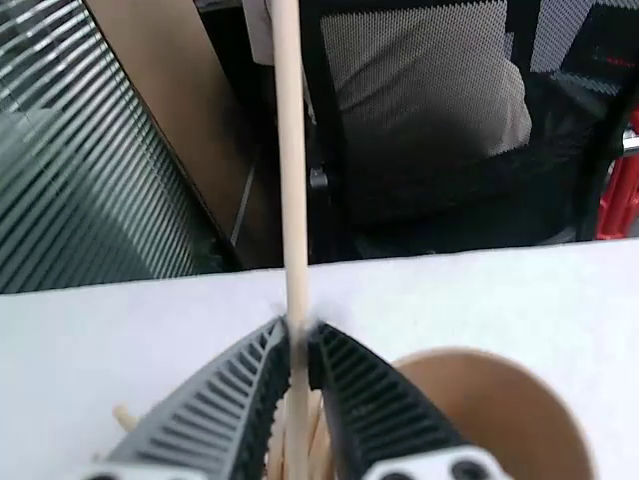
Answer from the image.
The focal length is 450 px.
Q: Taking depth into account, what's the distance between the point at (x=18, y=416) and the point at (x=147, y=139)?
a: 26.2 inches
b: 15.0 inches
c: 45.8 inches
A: a
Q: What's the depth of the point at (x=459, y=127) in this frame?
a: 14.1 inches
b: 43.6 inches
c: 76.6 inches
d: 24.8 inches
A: d
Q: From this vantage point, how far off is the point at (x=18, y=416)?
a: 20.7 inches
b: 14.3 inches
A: b
